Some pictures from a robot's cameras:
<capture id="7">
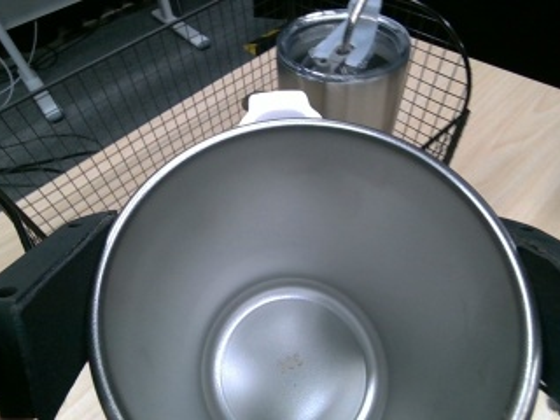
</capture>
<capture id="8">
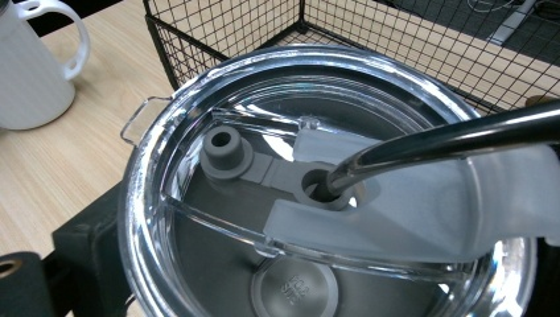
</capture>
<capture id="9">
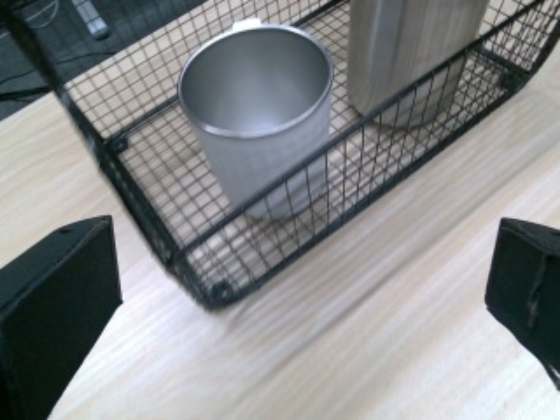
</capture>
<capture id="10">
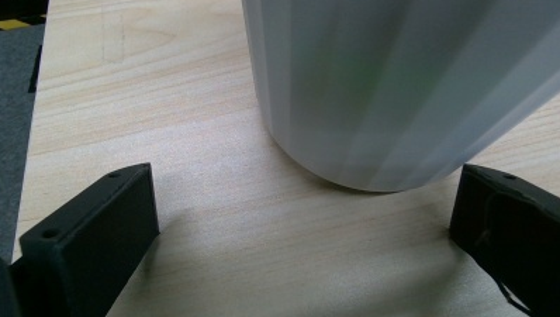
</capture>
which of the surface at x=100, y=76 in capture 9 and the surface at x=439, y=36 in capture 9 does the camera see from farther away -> The surface at x=100, y=76 in capture 9
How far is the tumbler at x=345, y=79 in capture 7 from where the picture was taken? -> Approximately 0.226 m
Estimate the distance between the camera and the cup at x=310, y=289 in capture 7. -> Approximately 0.109 m
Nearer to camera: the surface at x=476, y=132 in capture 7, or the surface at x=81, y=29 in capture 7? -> The surface at x=476, y=132 in capture 7
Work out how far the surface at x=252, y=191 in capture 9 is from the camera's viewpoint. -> Approximately 0.242 m
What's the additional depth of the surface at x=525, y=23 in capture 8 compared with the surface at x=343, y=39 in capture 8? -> Approximately 1.131 m
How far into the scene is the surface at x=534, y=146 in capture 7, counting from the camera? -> Approximately 0.421 m
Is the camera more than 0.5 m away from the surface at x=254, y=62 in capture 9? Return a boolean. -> False
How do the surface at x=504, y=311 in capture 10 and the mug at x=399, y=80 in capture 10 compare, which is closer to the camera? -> The mug at x=399, y=80 in capture 10
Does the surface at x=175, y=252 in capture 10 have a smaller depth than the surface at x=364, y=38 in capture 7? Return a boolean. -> True
